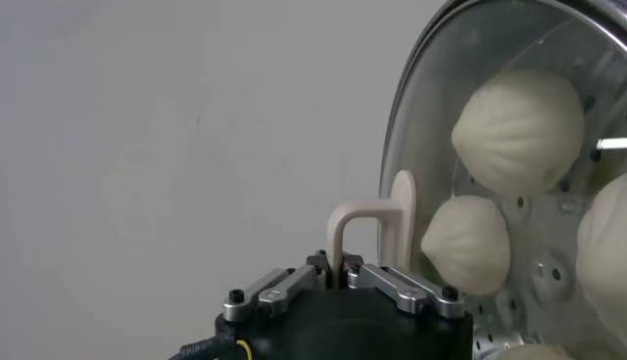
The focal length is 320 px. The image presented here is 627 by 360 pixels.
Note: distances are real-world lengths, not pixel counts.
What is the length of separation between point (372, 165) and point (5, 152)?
0.551 metres

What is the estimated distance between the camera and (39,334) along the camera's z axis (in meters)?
0.487

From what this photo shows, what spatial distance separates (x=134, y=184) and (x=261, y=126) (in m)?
0.209

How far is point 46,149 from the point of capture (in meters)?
0.477

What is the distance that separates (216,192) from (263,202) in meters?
0.073

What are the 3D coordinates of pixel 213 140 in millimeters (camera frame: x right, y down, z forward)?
(-155, -64, 483)

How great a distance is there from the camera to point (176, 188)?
0.483 meters

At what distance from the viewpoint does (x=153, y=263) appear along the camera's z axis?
48.6cm

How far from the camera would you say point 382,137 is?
489mm

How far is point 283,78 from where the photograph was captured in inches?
19.01

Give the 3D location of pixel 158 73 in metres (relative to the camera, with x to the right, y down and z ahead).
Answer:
(-0.236, -0.163, 0.476)

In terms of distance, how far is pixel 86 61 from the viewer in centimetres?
47.3

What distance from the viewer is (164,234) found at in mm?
485

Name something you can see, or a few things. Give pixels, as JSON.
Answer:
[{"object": "buns", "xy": [519, 127]}, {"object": "lid handle", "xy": [405, 221]}]

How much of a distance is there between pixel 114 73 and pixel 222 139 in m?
0.188
